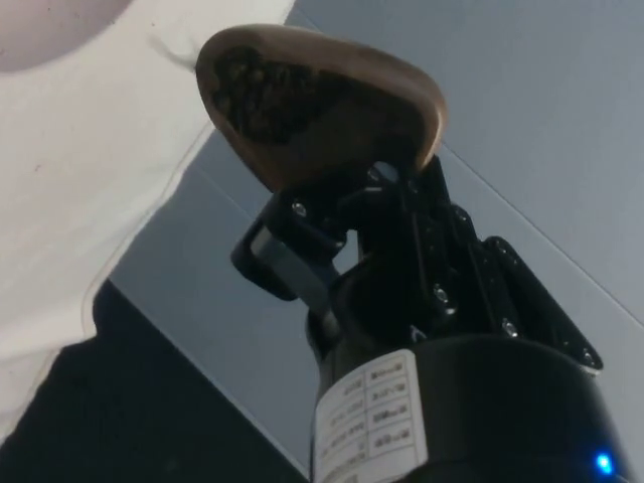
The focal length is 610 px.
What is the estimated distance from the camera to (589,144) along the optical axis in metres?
1.074

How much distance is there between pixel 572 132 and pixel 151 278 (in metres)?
0.965

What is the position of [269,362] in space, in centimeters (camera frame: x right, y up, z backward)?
(-12.9, -26.1, -144.8)

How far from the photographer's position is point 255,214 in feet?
4.423

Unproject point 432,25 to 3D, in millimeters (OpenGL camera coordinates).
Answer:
(189, 397, -1077)

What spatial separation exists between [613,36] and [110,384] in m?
1.181

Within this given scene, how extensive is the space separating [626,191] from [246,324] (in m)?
0.841

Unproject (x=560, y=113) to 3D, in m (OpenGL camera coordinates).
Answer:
(0.411, 0.242, -1.070)

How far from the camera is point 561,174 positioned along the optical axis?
110.2 centimetres

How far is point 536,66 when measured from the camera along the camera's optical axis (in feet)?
3.465

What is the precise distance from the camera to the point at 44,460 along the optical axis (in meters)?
1.172

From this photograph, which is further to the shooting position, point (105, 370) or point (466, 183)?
point (105, 370)

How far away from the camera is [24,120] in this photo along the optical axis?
37.8 cm

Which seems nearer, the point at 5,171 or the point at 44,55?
the point at 44,55

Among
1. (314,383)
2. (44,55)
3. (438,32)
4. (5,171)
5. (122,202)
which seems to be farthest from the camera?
(314,383)

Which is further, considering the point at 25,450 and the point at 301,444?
the point at 301,444

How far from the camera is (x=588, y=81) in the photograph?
1.043m

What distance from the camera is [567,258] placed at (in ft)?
3.760

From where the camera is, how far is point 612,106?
104.5 centimetres

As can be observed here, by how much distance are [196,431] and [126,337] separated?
0.887 feet

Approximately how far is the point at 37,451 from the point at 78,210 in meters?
0.835

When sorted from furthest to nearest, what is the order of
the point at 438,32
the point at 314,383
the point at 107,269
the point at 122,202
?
the point at 314,383 → the point at 438,32 → the point at 107,269 → the point at 122,202

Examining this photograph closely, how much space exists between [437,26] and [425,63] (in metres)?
0.065
